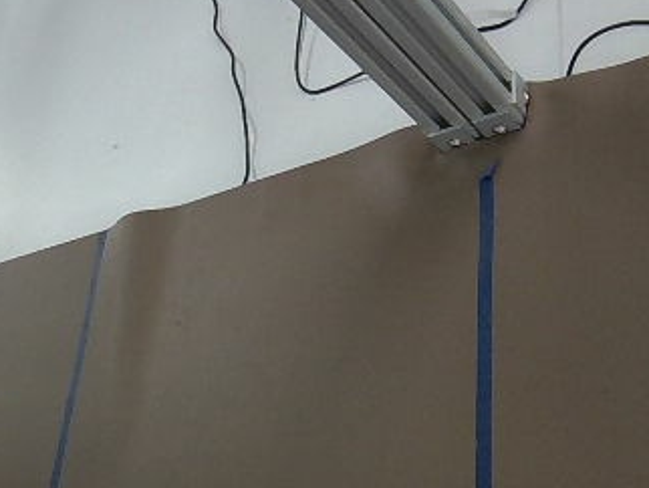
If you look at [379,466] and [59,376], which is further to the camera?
[59,376]

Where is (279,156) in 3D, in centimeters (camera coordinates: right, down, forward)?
(-4.5, -8.7, 92.7)

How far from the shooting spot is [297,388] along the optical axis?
0.647 m

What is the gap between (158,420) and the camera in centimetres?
71.8

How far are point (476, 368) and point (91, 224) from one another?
0.633m

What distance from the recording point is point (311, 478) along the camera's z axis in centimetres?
60.8

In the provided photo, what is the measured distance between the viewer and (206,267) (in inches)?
29.82

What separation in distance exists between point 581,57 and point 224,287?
33.5 cm

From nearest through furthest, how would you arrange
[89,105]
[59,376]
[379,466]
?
[379,466] < [59,376] < [89,105]

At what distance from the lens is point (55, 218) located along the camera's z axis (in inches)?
44.59

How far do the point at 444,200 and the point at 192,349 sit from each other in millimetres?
235

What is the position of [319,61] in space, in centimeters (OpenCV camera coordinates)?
(-0.6, -18.3, 95.0)

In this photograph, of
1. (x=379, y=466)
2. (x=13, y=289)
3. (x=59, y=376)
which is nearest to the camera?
(x=379, y=466)

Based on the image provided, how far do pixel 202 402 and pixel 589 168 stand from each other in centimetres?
32.5

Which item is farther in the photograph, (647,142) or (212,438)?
(212,438)

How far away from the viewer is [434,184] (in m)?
0.647

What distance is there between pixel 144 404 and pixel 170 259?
12.8cm

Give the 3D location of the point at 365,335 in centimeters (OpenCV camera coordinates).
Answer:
(2.8, 6.2, 63.0)

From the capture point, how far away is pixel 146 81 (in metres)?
1.133

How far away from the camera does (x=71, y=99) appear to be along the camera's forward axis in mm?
1226

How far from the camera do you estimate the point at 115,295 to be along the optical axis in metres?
0.818

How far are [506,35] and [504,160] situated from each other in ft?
0.758

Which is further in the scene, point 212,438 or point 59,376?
point 59,376
